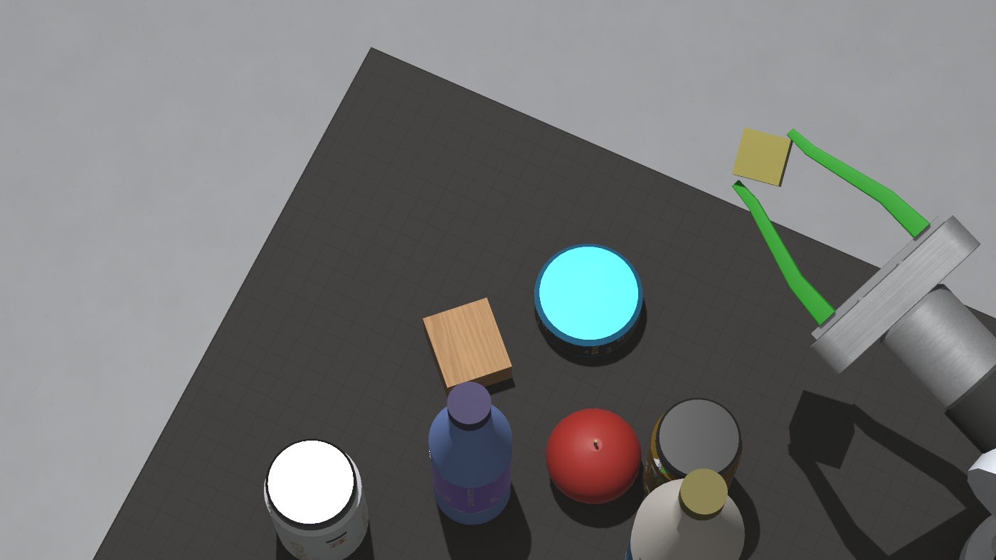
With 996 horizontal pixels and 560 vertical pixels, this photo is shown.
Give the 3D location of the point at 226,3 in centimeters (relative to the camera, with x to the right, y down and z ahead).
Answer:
(-34.2, -34.9, 283.2)

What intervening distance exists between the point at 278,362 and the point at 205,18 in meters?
1.144

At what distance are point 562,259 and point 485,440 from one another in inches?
9.52

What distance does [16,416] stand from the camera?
265.1 centimetres

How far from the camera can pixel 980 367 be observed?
1413 mm

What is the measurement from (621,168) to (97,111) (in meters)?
1.134

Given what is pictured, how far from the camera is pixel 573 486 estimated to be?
1684 mm

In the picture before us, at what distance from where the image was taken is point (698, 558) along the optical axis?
149.7cm

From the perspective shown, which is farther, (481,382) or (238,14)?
(238,14)

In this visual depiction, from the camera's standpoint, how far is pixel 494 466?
1.592 m

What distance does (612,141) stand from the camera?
2.770 metres

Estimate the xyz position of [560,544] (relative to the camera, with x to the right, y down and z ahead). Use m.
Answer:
(0.048, 0.203, 1.720)

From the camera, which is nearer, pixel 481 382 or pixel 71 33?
pixel 481 382

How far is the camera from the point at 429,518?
1.727 metres

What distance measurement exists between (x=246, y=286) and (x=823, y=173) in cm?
114.6

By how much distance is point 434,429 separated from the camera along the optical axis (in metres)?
1.596

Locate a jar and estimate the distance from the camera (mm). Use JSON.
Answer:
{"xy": [316, 500], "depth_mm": 1607}

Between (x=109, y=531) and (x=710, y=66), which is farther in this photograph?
(x=710, y=66)
